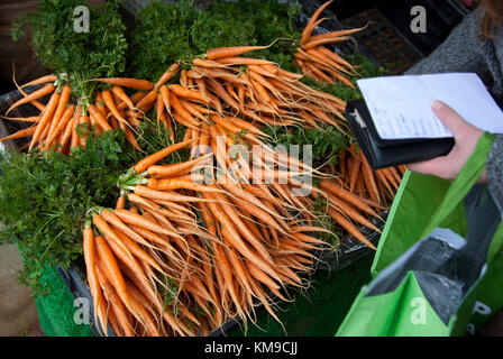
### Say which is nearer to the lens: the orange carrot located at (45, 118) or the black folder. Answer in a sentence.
The black folder is closer to the camera.

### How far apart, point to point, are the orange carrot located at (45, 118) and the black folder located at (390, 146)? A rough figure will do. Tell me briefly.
~26 inches

